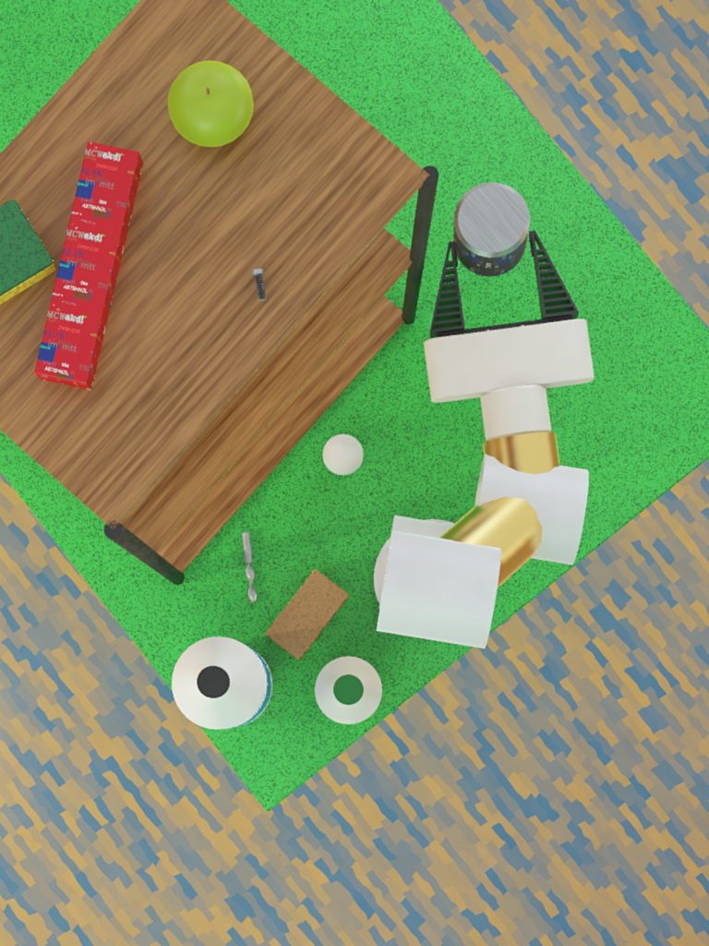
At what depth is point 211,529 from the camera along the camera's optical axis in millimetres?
2319

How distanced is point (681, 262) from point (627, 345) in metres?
0.845

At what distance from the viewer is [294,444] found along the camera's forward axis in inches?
91.71

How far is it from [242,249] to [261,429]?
1.082 ft

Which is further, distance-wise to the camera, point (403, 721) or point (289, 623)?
point (403, 721)

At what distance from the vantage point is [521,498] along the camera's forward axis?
2.095 meters

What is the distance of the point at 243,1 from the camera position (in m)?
2.391

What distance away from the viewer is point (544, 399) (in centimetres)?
213.5

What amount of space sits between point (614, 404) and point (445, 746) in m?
0.885

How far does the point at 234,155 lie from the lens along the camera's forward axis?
67.80 inches

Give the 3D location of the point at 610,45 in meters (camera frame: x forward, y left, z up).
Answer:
(3.194, -0.375, 0.626)

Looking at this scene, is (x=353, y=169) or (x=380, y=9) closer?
(x=353, y=169)

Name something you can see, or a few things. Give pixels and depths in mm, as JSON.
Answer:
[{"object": "box", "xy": [89, 266], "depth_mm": 1675}]

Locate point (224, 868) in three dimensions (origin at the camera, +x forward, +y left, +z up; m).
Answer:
(3.065, 0.182, -0.556)

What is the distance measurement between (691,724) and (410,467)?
934mm

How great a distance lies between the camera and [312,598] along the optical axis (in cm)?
229.1

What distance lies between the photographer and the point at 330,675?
7.134 ft

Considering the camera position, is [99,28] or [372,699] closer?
[372,699]
